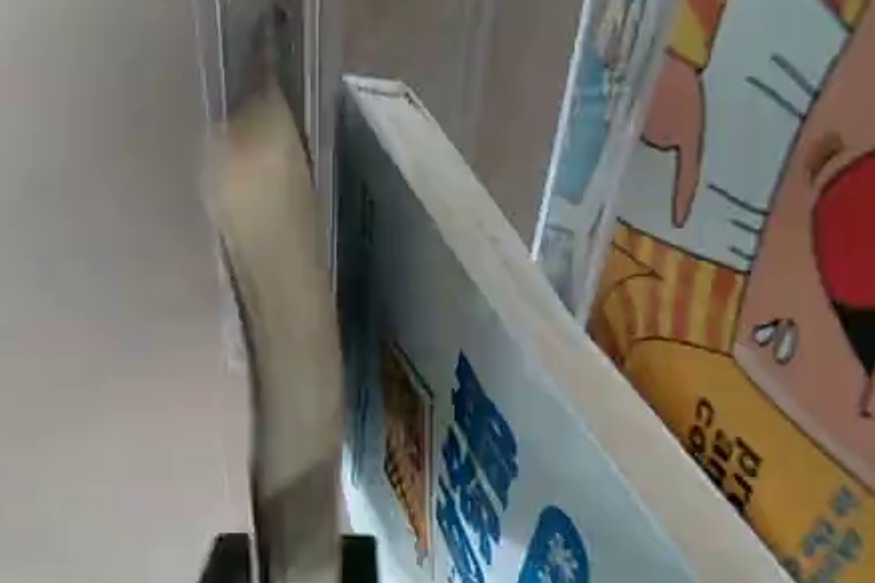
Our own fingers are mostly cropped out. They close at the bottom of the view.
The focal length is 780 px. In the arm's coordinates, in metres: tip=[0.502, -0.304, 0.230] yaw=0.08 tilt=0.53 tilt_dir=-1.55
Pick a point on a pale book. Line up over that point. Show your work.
Pale book: at (503, 473)
Spot straight below the gripper: (302, 567)
Gap right in the image ≈ 0.040 m
Gap up in the image ≈ 0.016 m
Image right, in the arm's axes = (cos(yaw), sin(yaw)) = (cos(0.08), sin(0.08)) = (0.997, 0.080)
Image up, in the arm's axes = (-sin(yaw), cos(yaw)) = (-0.080, 0.997)
Move = gap right · image right + gap up · image up = 0.040 · (0.997, 0.080) + 0.016 · (-0.080, 0.997) = (0.039, 0.019) m
New position = tip + move = (0.502, -0.304) + (0.039, 0.019) = (0.541, -0.285) m
Distance to move = √(0.039² + 0.019²) = 0.043 m
Already lined up (within 0.02 m)? 0.043 ≥ 0.02, so no
